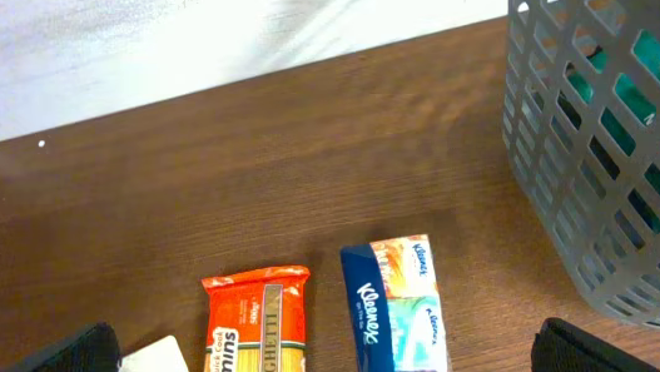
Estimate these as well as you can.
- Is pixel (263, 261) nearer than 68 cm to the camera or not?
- yep
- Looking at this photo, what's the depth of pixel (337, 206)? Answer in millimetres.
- Close to 423 mm.
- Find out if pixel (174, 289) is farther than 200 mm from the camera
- yep
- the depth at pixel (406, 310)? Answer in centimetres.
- Approximately 29.2 cm.
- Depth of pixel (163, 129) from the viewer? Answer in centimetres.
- Looks like 54.0 cm.
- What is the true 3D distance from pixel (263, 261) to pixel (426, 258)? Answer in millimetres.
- Estimated: 171 mm.
